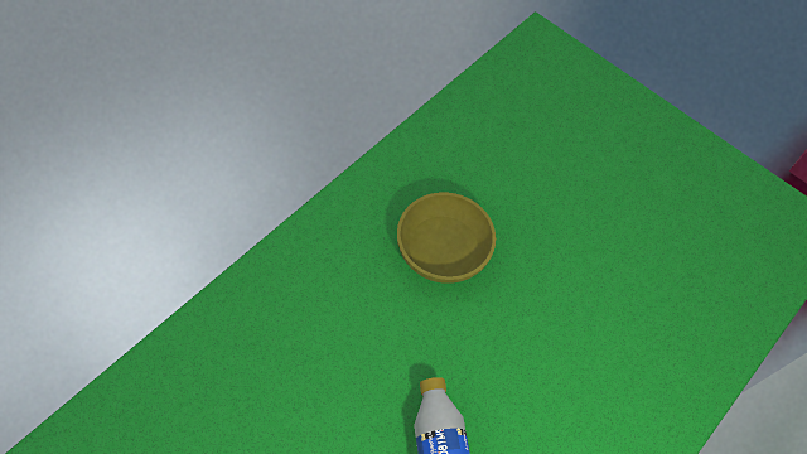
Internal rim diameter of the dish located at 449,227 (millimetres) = 120
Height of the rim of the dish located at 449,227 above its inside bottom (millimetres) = 33
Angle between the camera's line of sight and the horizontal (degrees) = 61
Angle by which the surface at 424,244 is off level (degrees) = 0
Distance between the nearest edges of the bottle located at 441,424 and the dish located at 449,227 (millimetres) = 127
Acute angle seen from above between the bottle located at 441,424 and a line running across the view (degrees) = 82
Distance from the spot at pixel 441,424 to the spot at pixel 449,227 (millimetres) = 286
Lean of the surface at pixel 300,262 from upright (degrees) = 90
